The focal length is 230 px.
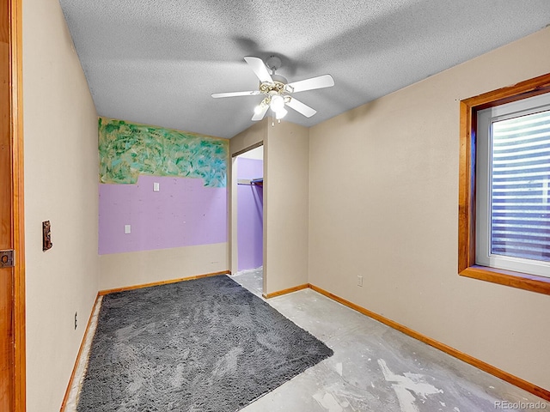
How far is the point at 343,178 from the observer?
2.77 m

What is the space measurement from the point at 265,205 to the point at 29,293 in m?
2.19

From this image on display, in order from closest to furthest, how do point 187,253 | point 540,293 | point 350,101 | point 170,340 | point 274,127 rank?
point 540,293, point 170,340, point 350,101, point 274,127, point 187,253

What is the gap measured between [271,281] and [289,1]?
105 inches

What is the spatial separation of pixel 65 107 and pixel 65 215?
26.4 inches

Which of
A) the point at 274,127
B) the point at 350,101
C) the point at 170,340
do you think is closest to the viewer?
the point at 170,340

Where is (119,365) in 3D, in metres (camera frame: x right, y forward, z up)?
(-1.13, 1.69, -1.16)

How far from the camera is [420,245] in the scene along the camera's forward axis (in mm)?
2057

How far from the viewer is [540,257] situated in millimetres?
1567

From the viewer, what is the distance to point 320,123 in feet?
10.1

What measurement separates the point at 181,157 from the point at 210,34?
2.21 meters

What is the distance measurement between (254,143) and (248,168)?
39.2 inches

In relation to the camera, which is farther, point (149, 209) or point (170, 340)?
point (149, 209)

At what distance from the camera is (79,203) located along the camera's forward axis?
1824 millimetres

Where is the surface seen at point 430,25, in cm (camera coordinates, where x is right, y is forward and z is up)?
(95, 142, 111)

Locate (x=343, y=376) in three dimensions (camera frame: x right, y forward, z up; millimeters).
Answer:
(476, 1612, -1188)

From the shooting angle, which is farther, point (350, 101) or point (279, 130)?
point (279, 130)

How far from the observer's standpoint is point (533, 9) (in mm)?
1290

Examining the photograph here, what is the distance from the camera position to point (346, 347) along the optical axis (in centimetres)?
194

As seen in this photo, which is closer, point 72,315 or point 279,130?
point 72,315

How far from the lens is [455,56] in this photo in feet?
5.62

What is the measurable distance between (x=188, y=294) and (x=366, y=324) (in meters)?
2.12

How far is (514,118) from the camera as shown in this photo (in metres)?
1.66
